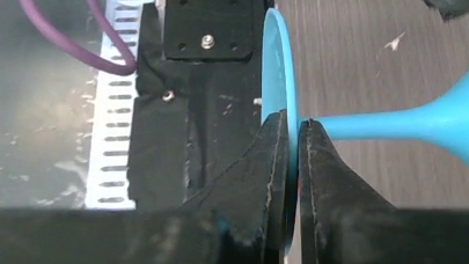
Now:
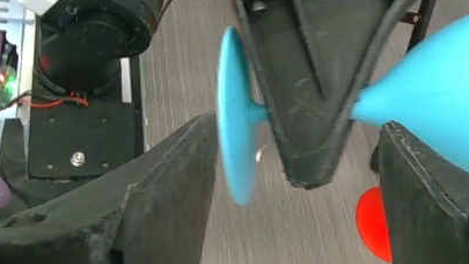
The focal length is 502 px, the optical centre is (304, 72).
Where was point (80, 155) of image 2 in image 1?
[209, 38]
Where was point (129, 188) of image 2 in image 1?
on the gripper
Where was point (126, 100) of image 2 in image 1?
out of view
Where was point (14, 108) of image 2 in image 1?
out of view
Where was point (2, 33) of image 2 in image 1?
out of view
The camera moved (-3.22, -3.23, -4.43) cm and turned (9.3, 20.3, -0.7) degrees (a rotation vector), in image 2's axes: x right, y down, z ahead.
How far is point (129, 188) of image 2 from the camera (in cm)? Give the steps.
In image 1: it moves with the camera, so can't triangulate
Estimated depth ≈ 9.0 cm
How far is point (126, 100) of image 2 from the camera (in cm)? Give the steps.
In image 1: out of view, so can't triangulate
Estimated depth ≈ 44.4 cm
